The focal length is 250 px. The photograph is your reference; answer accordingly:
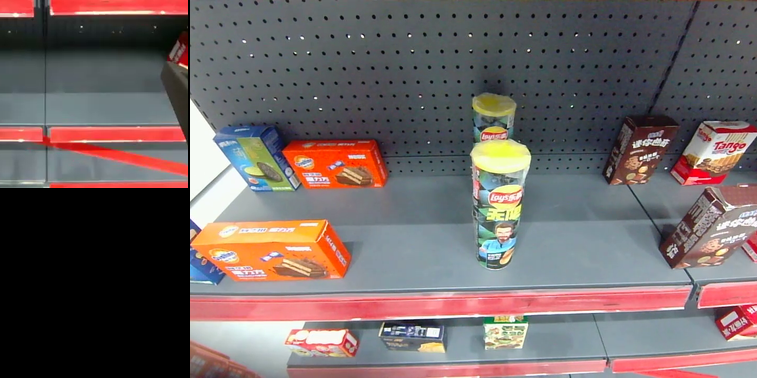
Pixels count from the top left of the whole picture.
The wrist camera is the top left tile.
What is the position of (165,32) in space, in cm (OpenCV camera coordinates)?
(20.9, -18.6, 80.9)

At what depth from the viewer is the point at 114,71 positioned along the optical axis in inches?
30.19

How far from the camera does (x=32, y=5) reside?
0.976 feet

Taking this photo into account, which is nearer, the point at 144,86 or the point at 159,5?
the point at 159,5

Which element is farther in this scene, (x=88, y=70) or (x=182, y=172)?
(x=182, y=172)

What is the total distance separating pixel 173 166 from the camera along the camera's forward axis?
3.419ft

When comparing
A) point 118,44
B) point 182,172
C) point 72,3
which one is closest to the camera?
point 72,3

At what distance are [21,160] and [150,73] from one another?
56.1 centimetres

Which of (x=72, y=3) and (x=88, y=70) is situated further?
(x=88, y=70)

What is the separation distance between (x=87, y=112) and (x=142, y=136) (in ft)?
0.518

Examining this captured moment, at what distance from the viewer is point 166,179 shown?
101.5 centimetres

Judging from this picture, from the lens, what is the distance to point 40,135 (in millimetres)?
666

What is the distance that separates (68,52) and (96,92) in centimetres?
15.2

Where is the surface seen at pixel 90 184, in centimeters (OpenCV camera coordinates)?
(-1.3, 32.5, 97.8)

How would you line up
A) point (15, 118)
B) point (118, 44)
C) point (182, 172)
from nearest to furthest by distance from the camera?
1. point (15, 118)
2. point (118, 44)
3. point (182, 172)

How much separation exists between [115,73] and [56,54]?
7.05 inches

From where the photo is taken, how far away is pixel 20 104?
667 mm

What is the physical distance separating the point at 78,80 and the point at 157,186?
543mm

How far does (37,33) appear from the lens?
74.5 cm

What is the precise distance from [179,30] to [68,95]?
15.11 inches

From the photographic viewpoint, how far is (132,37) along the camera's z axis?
0.816 metres

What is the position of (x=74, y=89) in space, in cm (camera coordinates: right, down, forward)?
(-5.2, -1.4, 71.6)

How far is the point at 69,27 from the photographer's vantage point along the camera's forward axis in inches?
29.41
